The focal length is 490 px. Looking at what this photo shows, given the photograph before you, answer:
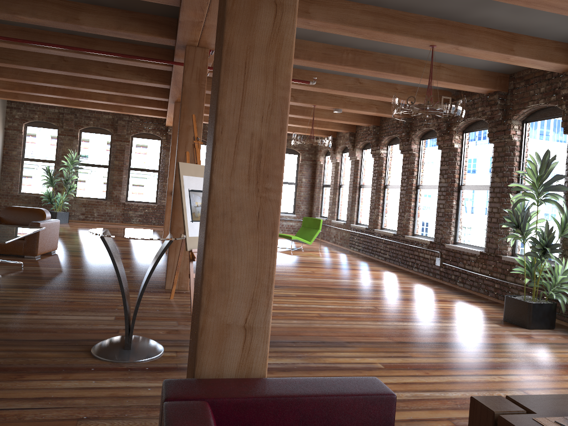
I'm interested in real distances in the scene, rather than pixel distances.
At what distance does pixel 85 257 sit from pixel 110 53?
134 inches

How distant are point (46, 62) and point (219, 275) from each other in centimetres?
801

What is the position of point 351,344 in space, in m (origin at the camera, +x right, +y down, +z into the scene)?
(0.62, 1.41, 4.49)

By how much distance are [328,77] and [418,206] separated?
3.48 m

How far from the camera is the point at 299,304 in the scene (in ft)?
19.5

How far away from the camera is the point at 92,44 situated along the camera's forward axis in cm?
727

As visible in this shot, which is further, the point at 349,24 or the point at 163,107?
the point at 163,107

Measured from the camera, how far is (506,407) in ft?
6.30

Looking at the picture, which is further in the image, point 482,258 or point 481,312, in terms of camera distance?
point 482,258

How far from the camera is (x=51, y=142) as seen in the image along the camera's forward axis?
1447cm

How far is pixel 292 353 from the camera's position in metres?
4.08

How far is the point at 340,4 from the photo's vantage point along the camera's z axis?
16.8 ft

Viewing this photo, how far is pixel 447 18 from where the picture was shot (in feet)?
17.7

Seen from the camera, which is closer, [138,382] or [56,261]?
[138,382]

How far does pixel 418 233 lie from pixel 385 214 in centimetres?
154

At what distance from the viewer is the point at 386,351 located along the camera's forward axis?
4.36 m

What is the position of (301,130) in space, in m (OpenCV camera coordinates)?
(0.50, -1.72, 14.19)

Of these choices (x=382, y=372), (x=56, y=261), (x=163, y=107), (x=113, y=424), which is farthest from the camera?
(x=163, y=107)

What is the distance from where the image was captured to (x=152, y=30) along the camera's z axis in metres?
6.07

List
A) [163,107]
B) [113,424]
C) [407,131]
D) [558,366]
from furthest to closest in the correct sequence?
[163,107] → [407,131] → [558,366] → [113,424]

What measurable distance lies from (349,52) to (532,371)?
4.44 metres

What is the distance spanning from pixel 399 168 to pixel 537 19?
5.92 metres

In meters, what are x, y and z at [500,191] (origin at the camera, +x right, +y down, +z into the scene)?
(3.25, 0.01, 7.40)
